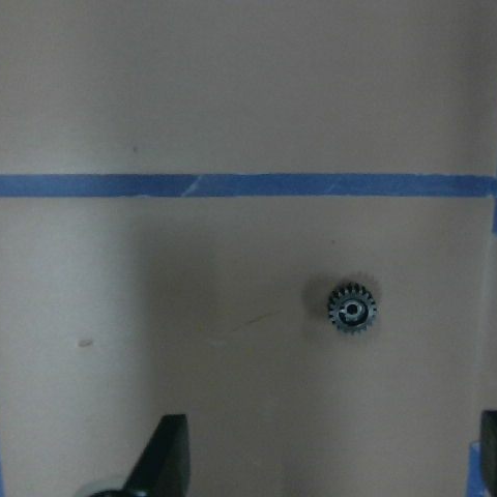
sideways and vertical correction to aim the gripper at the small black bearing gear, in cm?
1.2 centimeters right; 2.9 centimeters up
